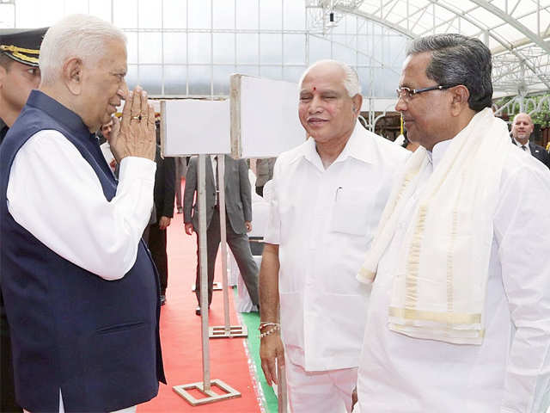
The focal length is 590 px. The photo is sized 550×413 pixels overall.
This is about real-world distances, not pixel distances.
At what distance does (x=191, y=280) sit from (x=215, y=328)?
2.00 m

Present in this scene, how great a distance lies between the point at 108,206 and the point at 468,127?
0.91 meters

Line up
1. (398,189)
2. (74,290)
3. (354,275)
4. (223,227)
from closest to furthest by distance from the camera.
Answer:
(74,290)
(398,189)
(354,275)
(223,227)

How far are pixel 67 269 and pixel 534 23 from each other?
60.5ft

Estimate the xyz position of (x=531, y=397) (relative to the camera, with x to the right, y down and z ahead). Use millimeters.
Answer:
(571, 424, 1302)

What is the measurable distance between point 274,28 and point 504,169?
778 inches

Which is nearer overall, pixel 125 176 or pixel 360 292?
pixel 125 176

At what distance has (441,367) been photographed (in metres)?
1.46

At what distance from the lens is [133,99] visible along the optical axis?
1592 millimetres

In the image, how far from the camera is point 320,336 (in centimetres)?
202

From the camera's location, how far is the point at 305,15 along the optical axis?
65.9ft

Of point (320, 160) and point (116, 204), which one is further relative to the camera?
point (320, 160)

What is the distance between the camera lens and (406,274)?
1434 millimetres

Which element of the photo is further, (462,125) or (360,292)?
(360,292)

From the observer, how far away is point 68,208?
1303 mm

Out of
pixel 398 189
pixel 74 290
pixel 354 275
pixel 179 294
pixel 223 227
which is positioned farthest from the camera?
pixel 179 294

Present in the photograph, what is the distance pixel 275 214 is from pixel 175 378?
217 cm

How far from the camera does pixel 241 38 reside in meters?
20.0

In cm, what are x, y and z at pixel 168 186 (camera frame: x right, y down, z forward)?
(-99, -19, 548)

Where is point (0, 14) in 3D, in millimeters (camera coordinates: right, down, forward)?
(-5503, -3850, 11727)

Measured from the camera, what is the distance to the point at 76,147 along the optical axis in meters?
1.41

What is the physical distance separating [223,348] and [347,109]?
2.89m

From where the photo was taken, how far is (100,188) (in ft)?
4.55
